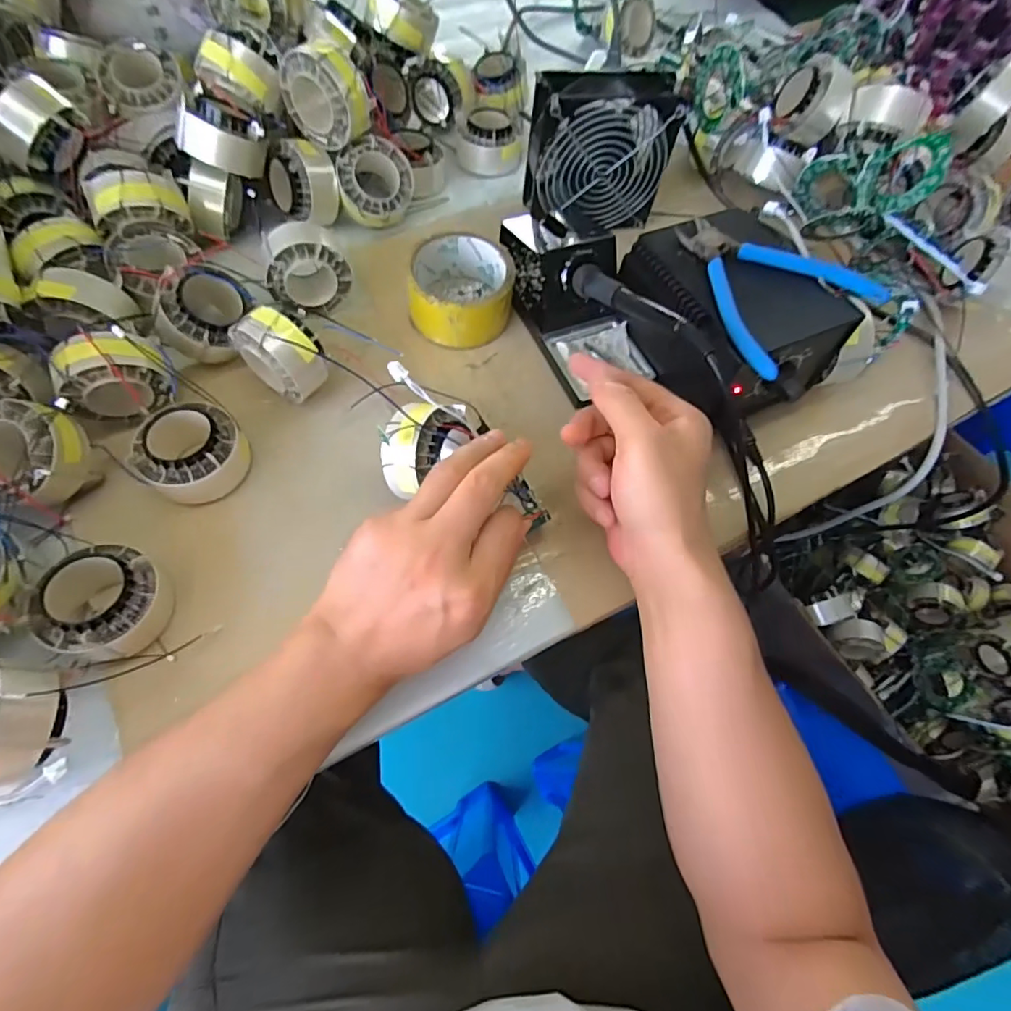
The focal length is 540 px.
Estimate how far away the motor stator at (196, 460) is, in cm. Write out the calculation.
Edges: (124, 460), (251, 460)
Actual size across the view: about 8.8 cm
Size in pixels = 251 - 124 = 127 px
Distance from the camera = focal length * actual size / size in pixels = 540 * 8.8 / 127 = 37.4 cm
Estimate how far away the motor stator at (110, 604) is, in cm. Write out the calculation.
Edges: (29, 603), (174, 603)
Actual size across the view: about 8.7 cm
Size in pixels = 174 - 29 = 145 px
Distance from the camera = focal length * actual size / size in pixels = 540 * 8.7 / 145 = 32.4 cm
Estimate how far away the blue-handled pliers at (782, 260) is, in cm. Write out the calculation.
Edges: (676, 230), (778, 377)
Actual size across the view: about 12.5 cm
Size in pixels = sqrt((778 - 676)^2 + (377 - 230)^2) = 179 px
Distance from the camera = focal length * actual size / size in pixels = 540 * 12.5 / 179 = 37.7 cm
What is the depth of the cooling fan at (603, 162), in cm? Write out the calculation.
Edges: (600, 71), (600, 235)
Actual size across the view: about 14.5 cm
Size in pixels = 235 - 71 = 164 px
Distance from the camera = focal length * actual size / size in pixels = 540 * 14.5 / 164 = 47.7 cm
